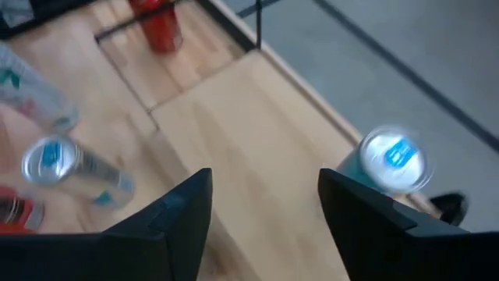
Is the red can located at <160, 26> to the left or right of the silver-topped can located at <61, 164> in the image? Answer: Right.
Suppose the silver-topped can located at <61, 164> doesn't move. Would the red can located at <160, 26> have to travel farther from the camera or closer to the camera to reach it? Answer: Closer.
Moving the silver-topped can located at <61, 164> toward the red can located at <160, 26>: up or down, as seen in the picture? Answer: Up.
